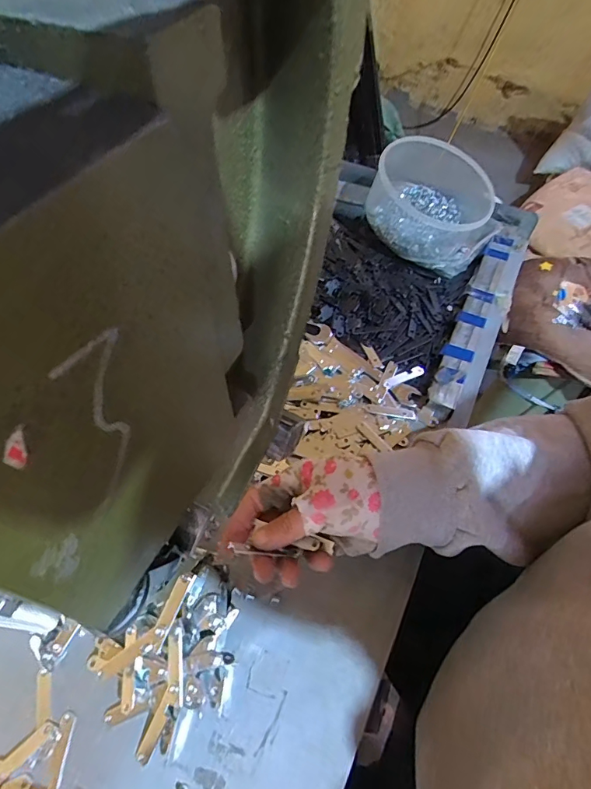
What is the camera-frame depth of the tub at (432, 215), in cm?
57.7
